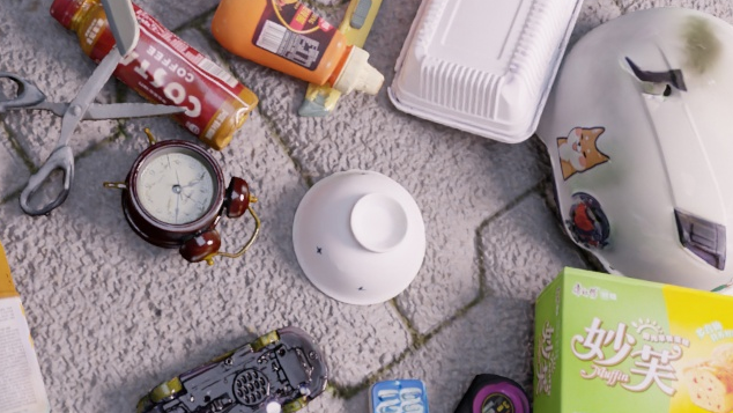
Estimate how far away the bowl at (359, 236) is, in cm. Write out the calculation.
Endpoints: (359, 169), (359, 304)
Real span: about 11.2 cm
Span in pixels = 304 - 169 = 135 px
Focal length: about 1060 px
Distance from the camera = focal length * real span / span in pixels = 1060 * 11.2 / 135 = 87.9 cm
